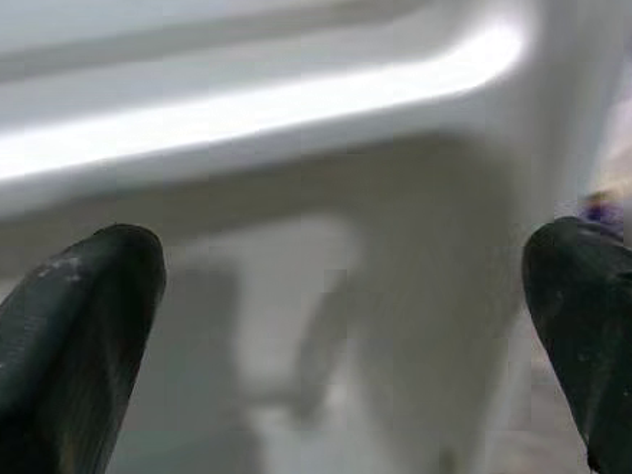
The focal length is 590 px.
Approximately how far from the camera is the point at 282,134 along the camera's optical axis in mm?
122

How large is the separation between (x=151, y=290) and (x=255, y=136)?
40mm

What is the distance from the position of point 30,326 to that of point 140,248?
1.11 inches

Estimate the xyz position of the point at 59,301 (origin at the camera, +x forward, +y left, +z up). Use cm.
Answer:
(6.7, 3.0, -0.8)

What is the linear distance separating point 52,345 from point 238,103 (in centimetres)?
6.8

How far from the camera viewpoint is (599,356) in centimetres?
7.8

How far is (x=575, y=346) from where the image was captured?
0.277 ft

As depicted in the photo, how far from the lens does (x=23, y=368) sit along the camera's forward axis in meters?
0.060

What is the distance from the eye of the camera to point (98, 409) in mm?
73

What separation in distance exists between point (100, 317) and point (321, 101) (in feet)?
0.225

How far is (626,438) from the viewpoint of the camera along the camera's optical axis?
0.073 meters

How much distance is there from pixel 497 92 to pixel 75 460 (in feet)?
0.357

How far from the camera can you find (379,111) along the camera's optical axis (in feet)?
0.417

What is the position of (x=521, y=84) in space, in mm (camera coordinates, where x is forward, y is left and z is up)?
(128, -45, 33)

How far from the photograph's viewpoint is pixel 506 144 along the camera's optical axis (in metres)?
0.134

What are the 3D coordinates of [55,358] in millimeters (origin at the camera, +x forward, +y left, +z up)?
(63, 28, -13)

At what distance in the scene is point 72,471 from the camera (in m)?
0.067

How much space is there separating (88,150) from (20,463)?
7.0 cm
